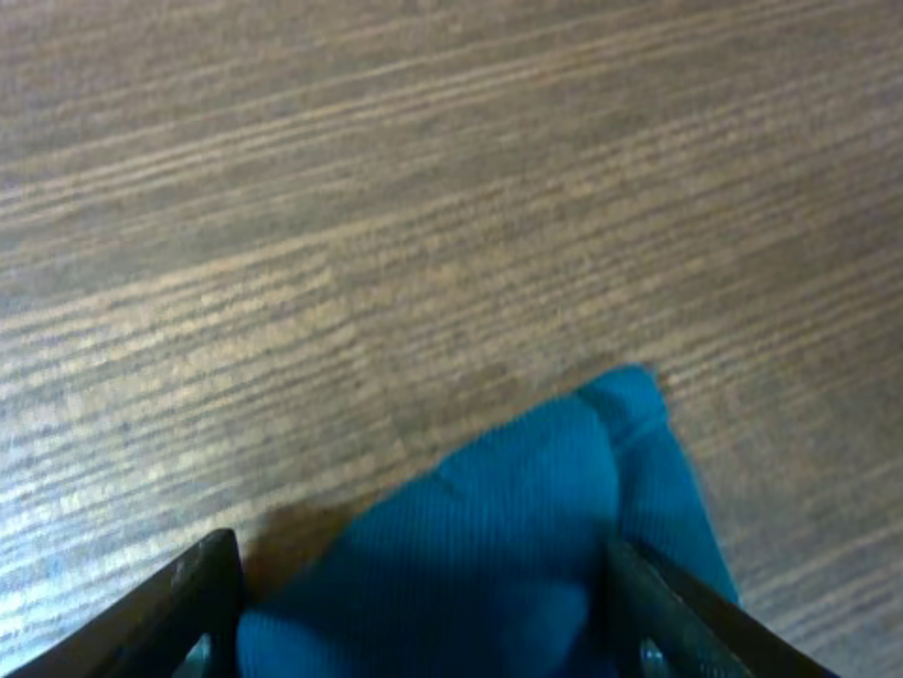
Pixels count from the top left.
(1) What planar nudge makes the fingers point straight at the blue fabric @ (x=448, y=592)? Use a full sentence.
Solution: You point straight at the blue fabric after moving 0.1 inches to the right and 0.2 inches down.
